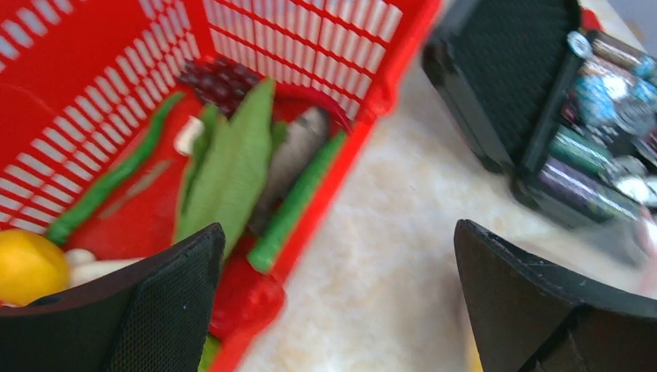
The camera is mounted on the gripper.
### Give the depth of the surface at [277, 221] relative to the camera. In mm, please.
412 mm

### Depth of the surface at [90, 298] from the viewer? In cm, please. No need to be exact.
8 cm

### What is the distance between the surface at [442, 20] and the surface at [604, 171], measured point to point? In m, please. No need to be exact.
0.30 m

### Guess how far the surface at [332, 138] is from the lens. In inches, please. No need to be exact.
19 in

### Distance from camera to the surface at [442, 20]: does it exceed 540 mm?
no

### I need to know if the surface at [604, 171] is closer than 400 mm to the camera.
no

